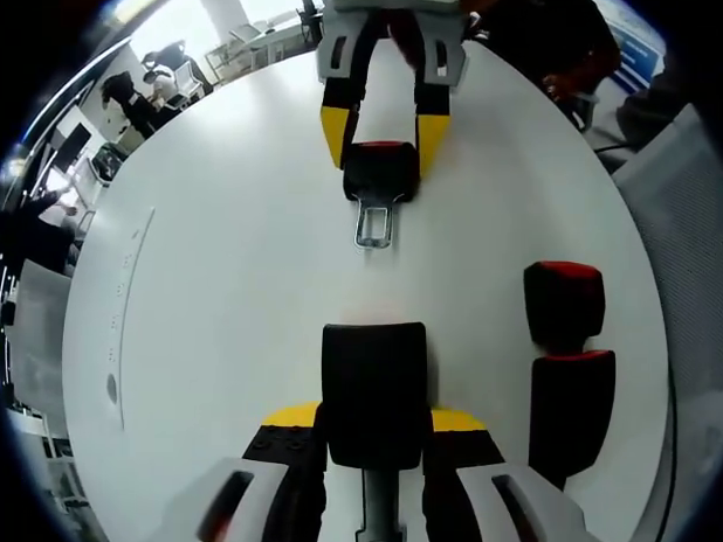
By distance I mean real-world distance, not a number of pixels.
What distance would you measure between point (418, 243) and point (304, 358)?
0.332 feet

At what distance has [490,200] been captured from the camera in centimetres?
16.0

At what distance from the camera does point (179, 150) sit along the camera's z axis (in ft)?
0.984

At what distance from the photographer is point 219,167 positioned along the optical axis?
0.236 meters

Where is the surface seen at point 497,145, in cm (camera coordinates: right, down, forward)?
(12.2, -11.7, 18.0)

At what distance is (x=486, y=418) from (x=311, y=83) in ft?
1.406

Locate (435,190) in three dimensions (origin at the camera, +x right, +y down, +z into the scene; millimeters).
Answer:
(54, -59, 170)

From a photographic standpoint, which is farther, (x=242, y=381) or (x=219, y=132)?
(x=219, y=132)

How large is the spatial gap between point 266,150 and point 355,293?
18.9 centimetres

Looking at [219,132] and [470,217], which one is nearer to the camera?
[470,217]

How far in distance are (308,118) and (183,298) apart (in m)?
0.225

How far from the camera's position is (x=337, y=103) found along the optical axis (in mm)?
140

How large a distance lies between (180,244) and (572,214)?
36.0 centimetres

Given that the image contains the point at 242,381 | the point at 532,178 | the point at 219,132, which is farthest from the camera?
the point at 219,132

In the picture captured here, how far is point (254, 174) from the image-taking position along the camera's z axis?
0.702ft

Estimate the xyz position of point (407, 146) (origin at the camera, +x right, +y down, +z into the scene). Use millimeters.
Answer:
(31, -86, 153)

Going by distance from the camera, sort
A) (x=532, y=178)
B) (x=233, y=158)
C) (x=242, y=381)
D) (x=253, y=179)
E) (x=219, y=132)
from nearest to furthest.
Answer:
(x=242, y=381) < (x=532, y=178) < (x=253, y=179) < (x=233, y=158) < (x=219, y=132)

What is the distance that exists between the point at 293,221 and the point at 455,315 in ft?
0.434

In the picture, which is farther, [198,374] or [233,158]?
[233,158]

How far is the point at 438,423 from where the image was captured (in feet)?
0.255

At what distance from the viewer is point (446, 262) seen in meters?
0.148

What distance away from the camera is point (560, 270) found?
103 millimetres

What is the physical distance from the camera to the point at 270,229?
0.598 feet
